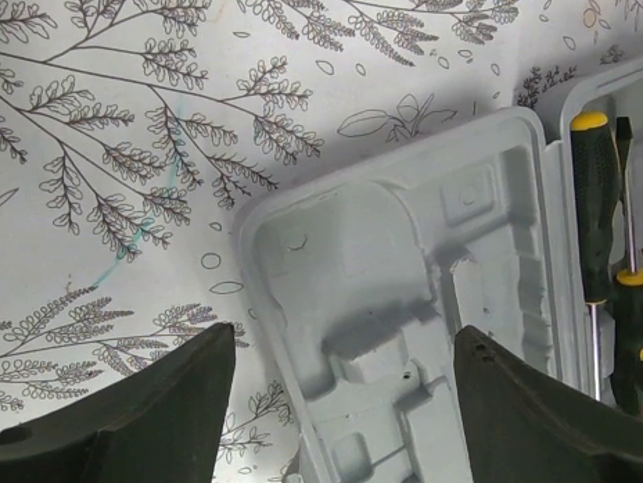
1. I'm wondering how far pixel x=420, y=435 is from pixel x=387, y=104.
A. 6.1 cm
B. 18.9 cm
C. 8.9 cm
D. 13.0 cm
D. 13.0 cm
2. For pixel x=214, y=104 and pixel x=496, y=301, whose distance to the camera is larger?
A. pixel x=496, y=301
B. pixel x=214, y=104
A. pixel x=496, y=301
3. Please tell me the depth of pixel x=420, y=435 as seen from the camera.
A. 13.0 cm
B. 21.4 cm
B. 21.4 cm
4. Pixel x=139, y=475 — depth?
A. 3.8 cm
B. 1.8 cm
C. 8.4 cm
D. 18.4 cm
C. 8.4 cm
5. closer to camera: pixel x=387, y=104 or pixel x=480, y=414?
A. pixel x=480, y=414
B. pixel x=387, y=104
A. pixel x=480, y=414
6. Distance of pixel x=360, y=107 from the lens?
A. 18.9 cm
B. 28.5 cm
A. 18.9 cm
